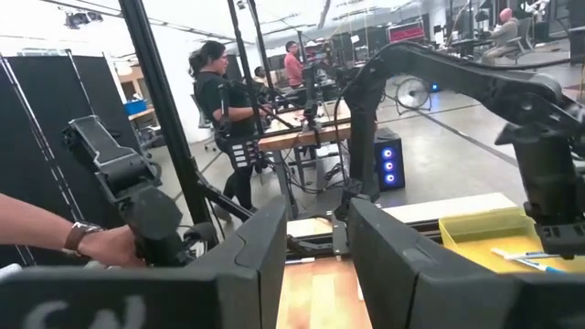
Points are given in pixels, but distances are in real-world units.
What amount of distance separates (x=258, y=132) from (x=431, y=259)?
6.705 ft

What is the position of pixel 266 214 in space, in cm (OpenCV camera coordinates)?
(-0.7, 1.5, 8.6)

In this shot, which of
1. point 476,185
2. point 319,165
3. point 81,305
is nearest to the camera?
point 81,305

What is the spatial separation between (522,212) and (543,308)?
0.759m

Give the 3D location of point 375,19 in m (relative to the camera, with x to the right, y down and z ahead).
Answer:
(1.333, -2.286, 4.705)

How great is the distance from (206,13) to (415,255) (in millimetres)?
5186

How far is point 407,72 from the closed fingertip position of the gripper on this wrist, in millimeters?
466

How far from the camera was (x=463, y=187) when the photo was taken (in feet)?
8.455

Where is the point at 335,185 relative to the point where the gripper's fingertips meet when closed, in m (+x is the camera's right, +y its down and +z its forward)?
(0.385, 0.189, 2.553)

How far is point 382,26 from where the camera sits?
4.737m

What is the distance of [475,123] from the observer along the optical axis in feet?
13.330

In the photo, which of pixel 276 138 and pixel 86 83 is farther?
pixel 86 83

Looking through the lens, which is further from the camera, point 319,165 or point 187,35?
point 187,35

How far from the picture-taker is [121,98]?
3046 millimetres

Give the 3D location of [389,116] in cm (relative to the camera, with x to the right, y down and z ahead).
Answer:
(166.9, -78.8, 503.9)

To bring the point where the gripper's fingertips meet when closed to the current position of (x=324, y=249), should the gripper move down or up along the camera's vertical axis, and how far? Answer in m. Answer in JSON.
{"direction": "down", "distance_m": 0.188}

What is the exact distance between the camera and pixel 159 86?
612 millimetres

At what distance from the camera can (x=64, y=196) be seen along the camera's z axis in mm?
2197

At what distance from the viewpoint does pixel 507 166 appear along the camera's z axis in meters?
2.767

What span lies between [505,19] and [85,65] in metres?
5.615

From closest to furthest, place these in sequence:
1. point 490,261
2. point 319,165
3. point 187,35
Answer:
point 490,261
point 319,165
point 187,35

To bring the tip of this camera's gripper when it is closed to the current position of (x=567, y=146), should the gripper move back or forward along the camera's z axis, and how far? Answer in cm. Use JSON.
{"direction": "forward", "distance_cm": 28.0}

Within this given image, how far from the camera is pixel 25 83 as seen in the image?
1.991 m

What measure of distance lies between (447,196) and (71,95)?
10.531 feet

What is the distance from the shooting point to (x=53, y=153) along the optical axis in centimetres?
213.3

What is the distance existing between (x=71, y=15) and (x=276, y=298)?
15.795ft
